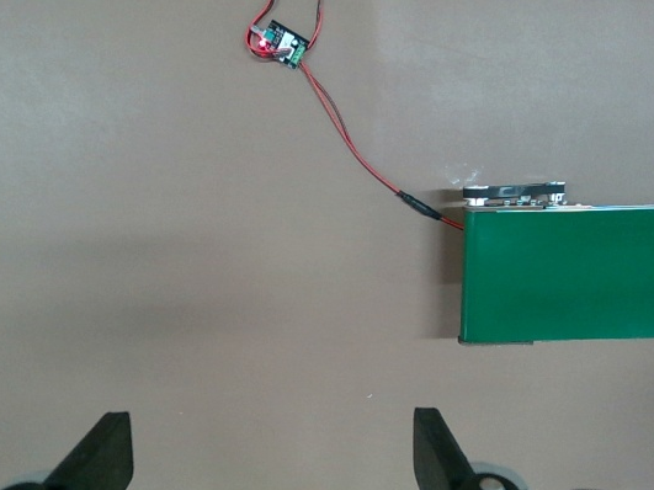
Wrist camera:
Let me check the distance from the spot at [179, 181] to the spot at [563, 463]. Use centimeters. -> 63.0
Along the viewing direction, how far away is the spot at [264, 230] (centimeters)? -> 58.1
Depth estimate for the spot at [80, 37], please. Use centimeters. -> 52.8
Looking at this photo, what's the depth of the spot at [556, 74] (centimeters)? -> 55.7
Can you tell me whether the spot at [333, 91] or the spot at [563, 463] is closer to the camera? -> spot at [333, 91]
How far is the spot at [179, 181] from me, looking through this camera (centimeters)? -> 56.5
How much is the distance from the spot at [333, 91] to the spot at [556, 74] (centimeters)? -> 25.8
